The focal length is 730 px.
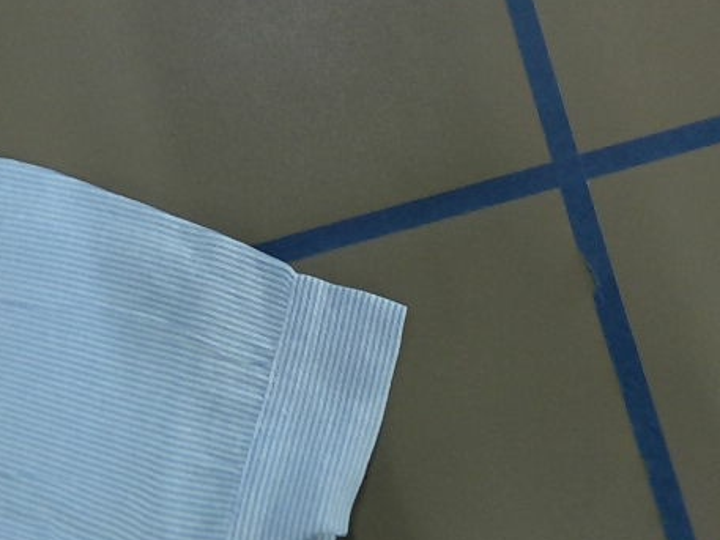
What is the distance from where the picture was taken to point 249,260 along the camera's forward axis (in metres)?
0.270

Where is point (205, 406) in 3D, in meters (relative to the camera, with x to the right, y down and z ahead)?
(-0.057, 0.050, 0.266)

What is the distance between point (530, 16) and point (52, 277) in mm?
209

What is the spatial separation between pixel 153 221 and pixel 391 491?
135mm

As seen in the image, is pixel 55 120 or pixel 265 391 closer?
pixel 265 391

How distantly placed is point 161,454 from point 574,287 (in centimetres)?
16.3

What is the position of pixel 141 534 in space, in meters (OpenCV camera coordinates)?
(-0.079, 0.096, 0.260)

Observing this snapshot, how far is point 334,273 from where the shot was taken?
0.901ft

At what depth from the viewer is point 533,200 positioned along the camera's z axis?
273mm

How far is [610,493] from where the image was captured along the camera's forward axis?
26.1cm

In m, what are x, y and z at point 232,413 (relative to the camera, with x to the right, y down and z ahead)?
(-0.047, 0.053, 0.265)

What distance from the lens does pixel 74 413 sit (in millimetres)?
274

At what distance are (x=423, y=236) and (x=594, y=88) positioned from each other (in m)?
0.085

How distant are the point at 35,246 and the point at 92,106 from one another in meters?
0.059

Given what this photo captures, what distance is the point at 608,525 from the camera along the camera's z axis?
26.0cm

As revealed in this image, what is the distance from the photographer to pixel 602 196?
0.272 m

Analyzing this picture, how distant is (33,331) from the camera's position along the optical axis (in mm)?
280

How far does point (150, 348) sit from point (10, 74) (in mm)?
125

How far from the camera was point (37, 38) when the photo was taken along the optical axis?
29.0 cm
